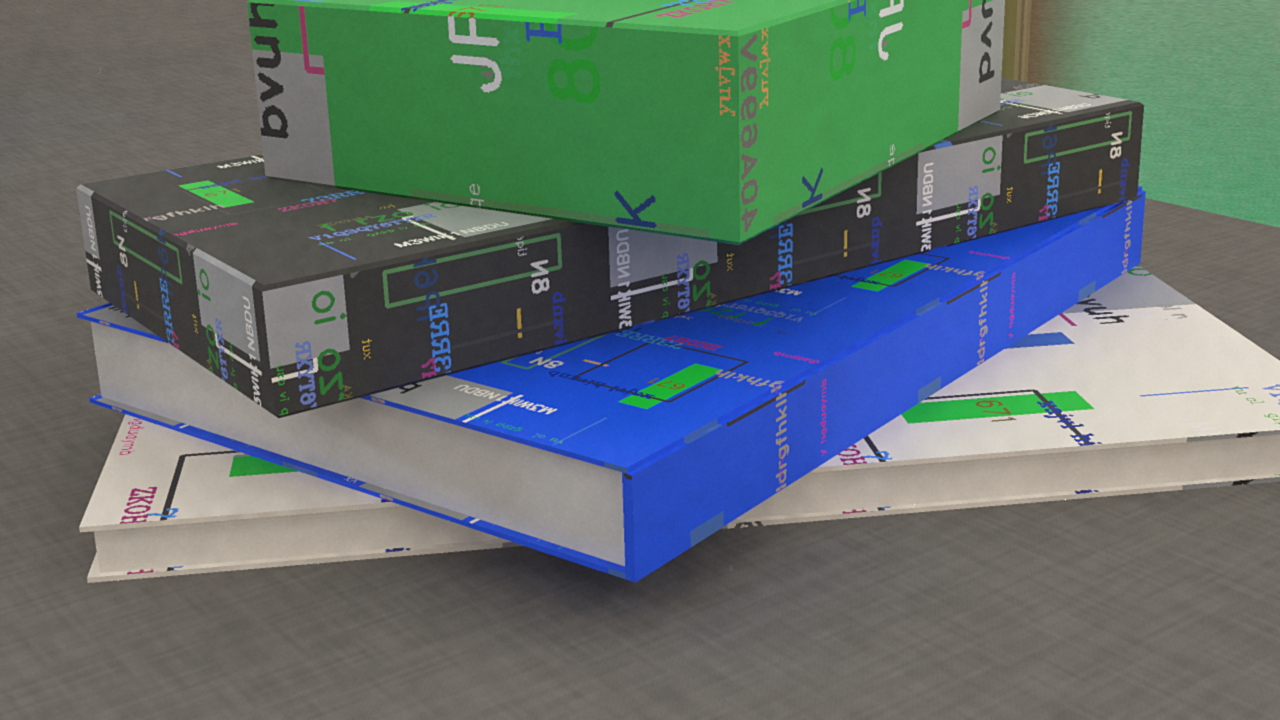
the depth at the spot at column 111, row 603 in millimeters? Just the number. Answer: 290
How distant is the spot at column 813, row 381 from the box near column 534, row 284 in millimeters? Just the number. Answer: 54
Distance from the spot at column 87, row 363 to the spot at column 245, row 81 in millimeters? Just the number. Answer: 380
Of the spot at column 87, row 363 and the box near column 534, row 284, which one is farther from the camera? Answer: spot at column 87, row 363
